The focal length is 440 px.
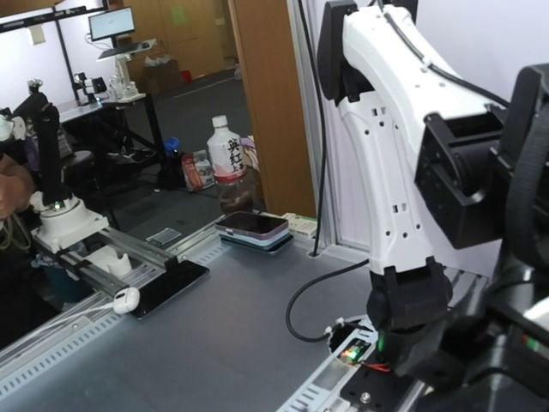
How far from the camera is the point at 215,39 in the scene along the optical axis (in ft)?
18.50

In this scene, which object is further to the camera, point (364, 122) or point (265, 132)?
point (265, 132)

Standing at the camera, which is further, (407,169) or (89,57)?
(89,57)

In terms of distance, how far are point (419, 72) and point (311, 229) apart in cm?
56.7

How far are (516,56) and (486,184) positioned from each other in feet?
1.26

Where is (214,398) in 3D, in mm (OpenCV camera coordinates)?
(-70, 243, 524)

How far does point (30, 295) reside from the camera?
906 mm

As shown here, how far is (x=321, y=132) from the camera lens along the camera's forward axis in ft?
2.36

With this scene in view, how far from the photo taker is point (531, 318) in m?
0.14

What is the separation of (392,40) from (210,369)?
0.46 m

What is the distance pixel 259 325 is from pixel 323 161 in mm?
285

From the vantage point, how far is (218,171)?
938 mm

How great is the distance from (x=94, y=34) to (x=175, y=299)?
3.21 m

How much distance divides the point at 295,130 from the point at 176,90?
4.23m

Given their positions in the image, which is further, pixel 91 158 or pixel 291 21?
pixel 91 158

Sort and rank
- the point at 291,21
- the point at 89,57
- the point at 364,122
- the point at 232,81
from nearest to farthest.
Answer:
the point at 364,122, the point at 291,21, the point at 89,57, the point at 232,81

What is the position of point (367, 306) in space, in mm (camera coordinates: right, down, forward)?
(109, 113, 480)

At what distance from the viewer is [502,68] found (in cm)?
52.0

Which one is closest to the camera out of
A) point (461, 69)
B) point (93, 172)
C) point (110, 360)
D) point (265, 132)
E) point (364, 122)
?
point (364, 122)

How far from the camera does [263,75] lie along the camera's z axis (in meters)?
1.56

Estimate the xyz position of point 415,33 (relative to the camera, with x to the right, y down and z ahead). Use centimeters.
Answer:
(12.7, -15.0, 35.6)

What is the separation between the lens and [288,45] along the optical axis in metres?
1.46

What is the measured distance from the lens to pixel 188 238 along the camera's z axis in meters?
0.94
